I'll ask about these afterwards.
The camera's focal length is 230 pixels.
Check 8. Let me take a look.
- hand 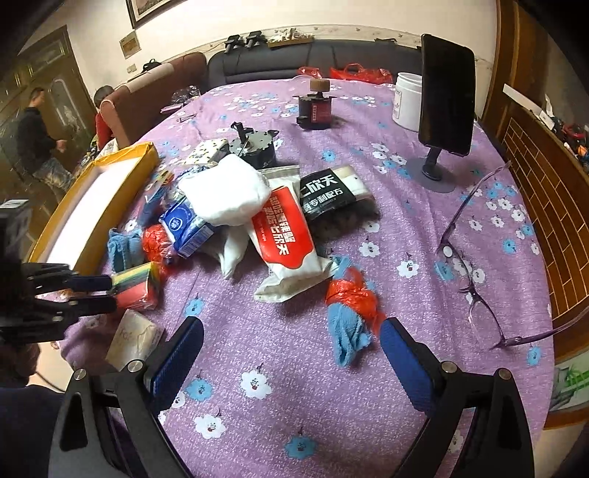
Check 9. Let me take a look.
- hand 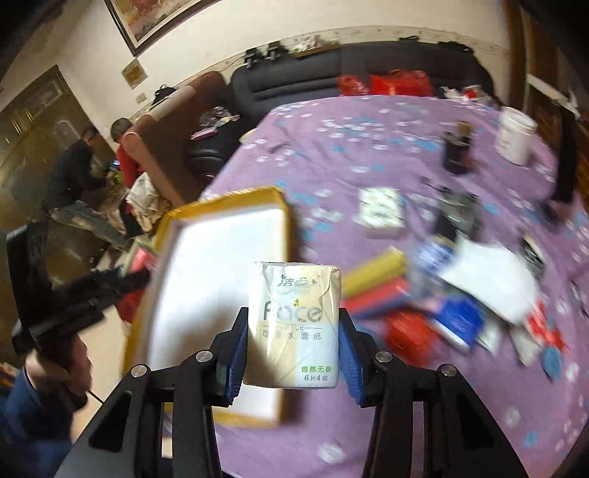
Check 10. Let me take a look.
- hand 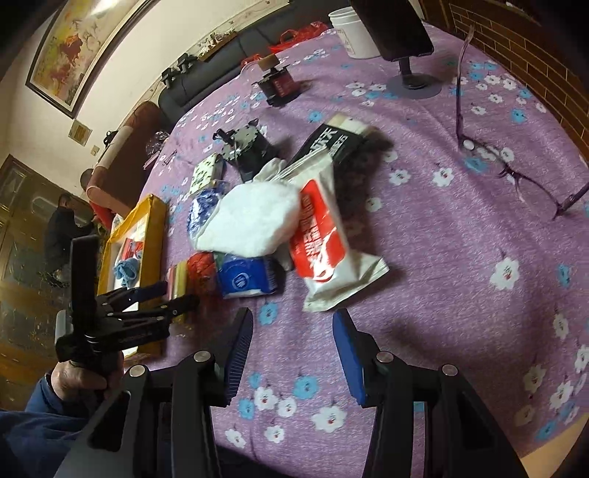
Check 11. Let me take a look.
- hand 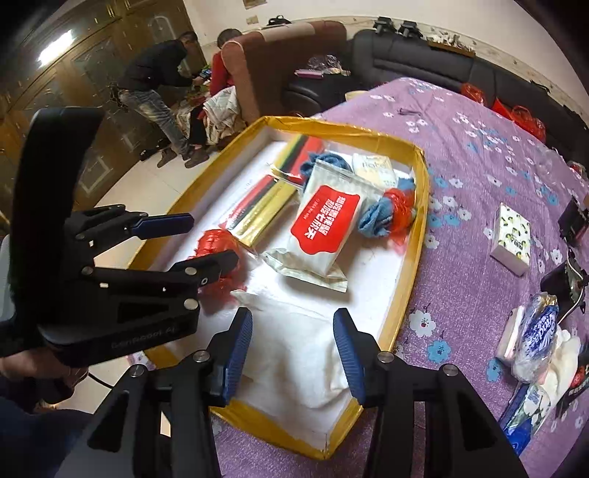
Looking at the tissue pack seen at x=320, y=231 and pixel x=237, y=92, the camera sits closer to the tissue pack seen at x=320, y=231.
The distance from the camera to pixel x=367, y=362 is 76 mm.
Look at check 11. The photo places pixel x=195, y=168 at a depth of 1761 mm.
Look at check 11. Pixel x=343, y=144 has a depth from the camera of 270 mm.
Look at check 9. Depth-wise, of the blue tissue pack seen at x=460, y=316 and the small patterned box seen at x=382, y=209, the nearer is the blue tissue pack.
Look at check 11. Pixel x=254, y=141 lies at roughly 291 mm from the camera.
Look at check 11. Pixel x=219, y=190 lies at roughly 270 mm from the camera.
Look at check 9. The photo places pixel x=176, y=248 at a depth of 377 mm.
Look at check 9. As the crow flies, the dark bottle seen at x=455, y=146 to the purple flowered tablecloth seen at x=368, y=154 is 172 mm.
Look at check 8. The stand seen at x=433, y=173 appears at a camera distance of 277 mm.
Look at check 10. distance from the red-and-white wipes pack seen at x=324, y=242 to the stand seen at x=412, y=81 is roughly 290 mm
